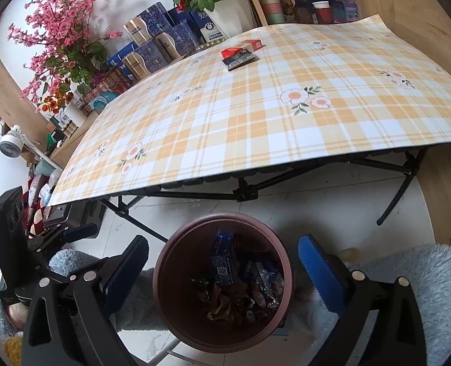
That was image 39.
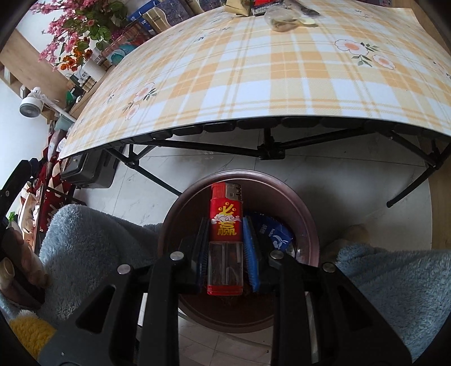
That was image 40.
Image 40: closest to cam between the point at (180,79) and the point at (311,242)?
the point at (180,79)
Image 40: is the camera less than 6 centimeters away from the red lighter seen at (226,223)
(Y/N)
N
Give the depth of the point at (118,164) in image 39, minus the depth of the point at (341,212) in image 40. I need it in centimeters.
-17.2 centimeters
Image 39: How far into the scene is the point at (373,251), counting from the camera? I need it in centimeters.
approximately 44.1 centimeters
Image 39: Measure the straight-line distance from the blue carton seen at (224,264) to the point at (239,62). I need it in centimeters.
approximately 39.8 centimeters
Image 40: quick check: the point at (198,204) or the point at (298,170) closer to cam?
the point at (198,204)
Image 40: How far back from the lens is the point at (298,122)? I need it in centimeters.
approximately 10.2 centimeters
